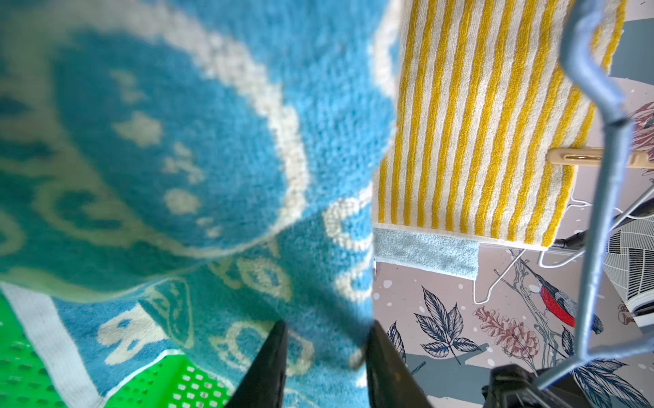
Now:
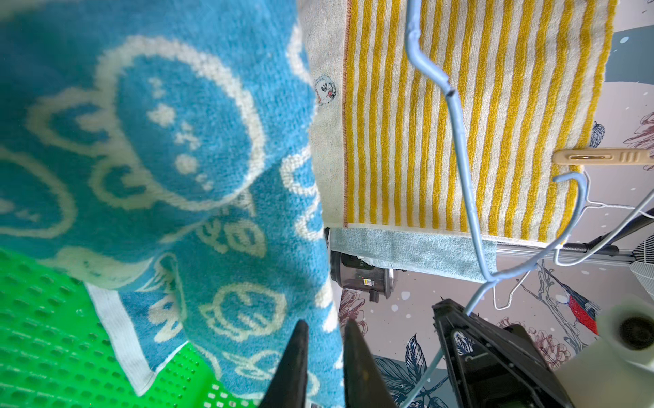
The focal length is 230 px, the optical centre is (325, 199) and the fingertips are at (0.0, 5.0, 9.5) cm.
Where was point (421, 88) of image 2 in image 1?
[412, 72]
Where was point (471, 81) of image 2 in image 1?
[467, 66]
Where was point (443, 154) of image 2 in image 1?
[432, 148]
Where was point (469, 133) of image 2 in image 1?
[461, 125]
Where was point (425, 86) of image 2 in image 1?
[416, 70]
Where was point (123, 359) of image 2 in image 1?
[62, 387]
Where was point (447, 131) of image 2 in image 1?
[437, 122]
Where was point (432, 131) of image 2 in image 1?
[422, 121]
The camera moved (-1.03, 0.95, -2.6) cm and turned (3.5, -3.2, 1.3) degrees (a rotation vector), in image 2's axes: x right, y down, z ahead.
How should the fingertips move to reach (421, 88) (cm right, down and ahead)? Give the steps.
Same point in image 1: (412, 72)
Lens distortion: small
Corrected for the turn = (412, 72) rotated by (-3.5, 3.2, -1.3) degrees = (421, 85)
Parallax in y = 85 - 88 = -3 px, too small to triangulate
Estimated depth: about 25.6 cm
Right of the camera: about 10.7 cm
Down from the camera: about -11.6 cm
From the fingertips = (right, down, depth) - fingertips = (10.7, -11.6, 25.6) - (0.0, 5.0, 9.5) = (10.7, -16.6, 16.1) cm
Between the fingers? no
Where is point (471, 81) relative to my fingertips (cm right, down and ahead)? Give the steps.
Same point in image 1: (467, 66)
Lens distortion: small
Corrected for the turn = (467, 66) rotated by (-3.5, 3.2, -1.3) degrees = (477, 76)
Parallax in x = 477 - 471 = 6 px, too small to triangulate
Estimated depth: about 23.6 cm
Right of the camera: about 15.0 cm
Down from the camera: about -11.4 cm
From the fingertips = (right, down, depth) - fingertips = (15.0, -11.4, 23.6) - (0.0, 5.0, 9.5) = (15.0, -16.4, 14.1) cm
Between the fingers? no
